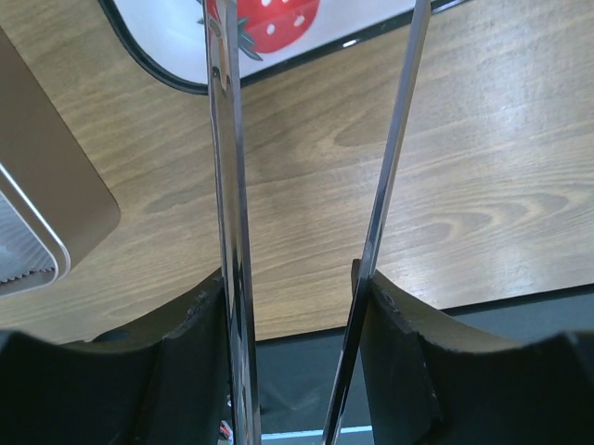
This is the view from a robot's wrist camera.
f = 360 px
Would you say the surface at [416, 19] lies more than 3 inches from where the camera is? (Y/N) Y
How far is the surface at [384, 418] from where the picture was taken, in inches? 3.8
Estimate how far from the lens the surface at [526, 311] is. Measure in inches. 9.8
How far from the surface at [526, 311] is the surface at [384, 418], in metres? 0.203
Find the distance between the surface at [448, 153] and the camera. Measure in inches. 7.9
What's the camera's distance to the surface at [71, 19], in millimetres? 185
